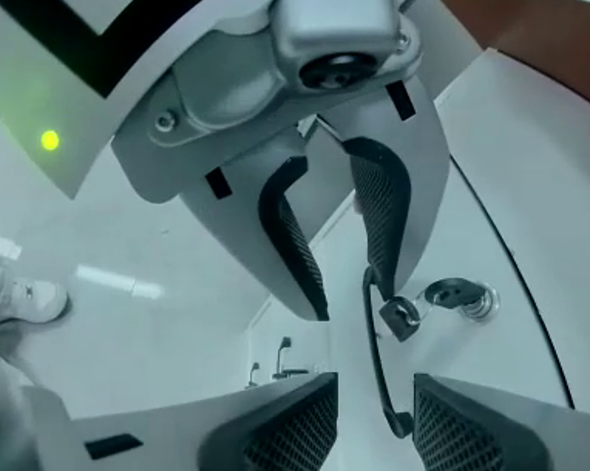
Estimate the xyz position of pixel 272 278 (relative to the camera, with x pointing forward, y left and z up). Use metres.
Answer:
(0.123, 0.012, -0.022)

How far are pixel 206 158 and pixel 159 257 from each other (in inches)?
27.54

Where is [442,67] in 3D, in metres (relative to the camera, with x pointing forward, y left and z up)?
(0.335, -0.247, 0.330)

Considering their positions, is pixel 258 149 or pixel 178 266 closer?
pixel 258 149

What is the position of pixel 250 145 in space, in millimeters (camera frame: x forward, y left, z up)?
(91, 17, 34)

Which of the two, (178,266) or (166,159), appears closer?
(166,159)

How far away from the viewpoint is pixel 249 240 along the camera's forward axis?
0.11 meters

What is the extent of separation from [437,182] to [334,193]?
20.43 inches

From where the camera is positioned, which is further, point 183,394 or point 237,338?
point 237,338

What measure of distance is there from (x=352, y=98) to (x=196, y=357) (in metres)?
0.66

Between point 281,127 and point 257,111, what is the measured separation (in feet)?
0.04

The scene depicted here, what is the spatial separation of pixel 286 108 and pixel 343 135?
0.080 feet

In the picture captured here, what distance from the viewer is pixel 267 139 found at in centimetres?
9.3

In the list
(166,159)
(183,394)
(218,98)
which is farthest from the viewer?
(183,394)

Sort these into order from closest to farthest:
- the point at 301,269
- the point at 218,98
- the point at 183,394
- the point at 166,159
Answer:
the point at 218,98 → the point at 166,159 → the point at 301,269 → the point at 183,394

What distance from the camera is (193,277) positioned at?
687mm

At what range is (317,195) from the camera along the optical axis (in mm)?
614

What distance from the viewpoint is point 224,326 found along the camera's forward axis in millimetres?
634

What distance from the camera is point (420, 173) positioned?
9.4 centimetres

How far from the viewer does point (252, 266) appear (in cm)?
12.0

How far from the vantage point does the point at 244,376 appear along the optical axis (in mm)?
565

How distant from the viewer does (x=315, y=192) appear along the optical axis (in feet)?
2.00

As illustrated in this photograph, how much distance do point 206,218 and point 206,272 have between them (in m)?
0.65
